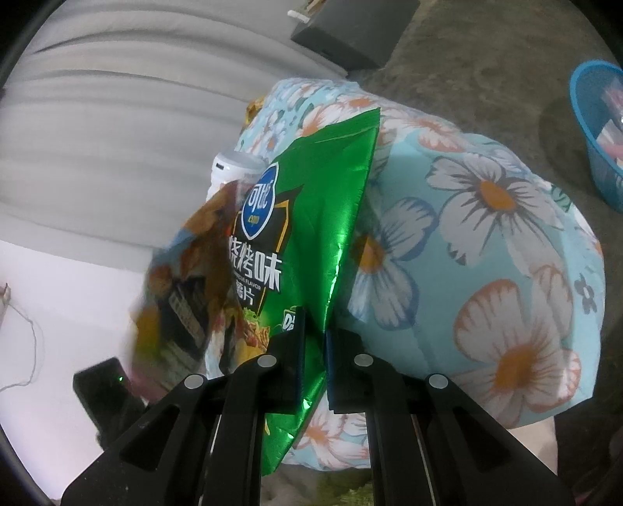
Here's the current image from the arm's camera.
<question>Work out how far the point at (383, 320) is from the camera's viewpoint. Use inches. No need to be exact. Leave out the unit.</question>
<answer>4</answer>
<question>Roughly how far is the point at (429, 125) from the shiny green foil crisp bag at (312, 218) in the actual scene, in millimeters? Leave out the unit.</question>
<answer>85</answer>
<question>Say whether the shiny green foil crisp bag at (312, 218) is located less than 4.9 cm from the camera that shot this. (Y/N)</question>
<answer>N</answer>
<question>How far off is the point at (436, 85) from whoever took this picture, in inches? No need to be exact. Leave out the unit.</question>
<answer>23</answer>
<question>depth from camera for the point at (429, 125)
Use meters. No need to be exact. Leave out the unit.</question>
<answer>0.11</answer>
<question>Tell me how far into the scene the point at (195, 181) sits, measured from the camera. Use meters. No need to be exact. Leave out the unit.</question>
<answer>1.06</answer>
